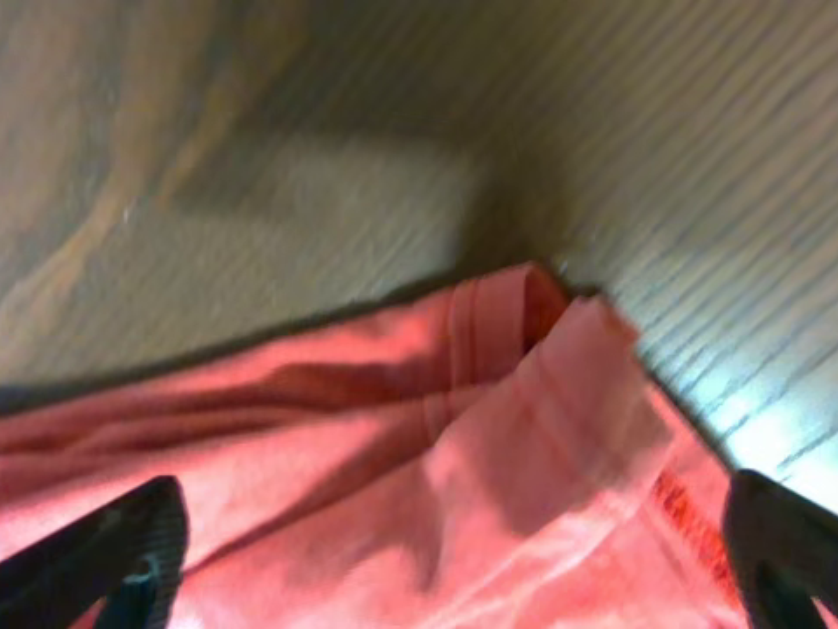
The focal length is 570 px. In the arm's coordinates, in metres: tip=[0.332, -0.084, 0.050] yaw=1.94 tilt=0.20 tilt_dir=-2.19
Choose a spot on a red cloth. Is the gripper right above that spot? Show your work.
Red cloth: pixel (461, 393)
Spot straight below the gripper: (475, 388)
Error right in the image: about -0.004 m
Error up in the image: about -0.002 m
Image right, in the arm's axes = (cos(yaw), sin(yaw)) = (cos(1.94), sin(1.94)) = (-0.361, 0.933)
Image up, in the arm's axes = (-sin(yaw), cos(yaw)) = (-0.933, -0.361)
Move = error right * image right + error up * image up = -0.004 * (-0.361, 0.933) + (-0.002) * (-0.933, -0.361) = (0.003, -0.003) m
Goal = tip + move = (0.332, -0.084) + (0.003, -0.003) = (0.335, -0.087) m
Distance to move = sqrt(0.003^2 + (-0.003)^2) = 0.004 m
Lined up (within 0.02 m)? 0.004 < 0.02, so yes
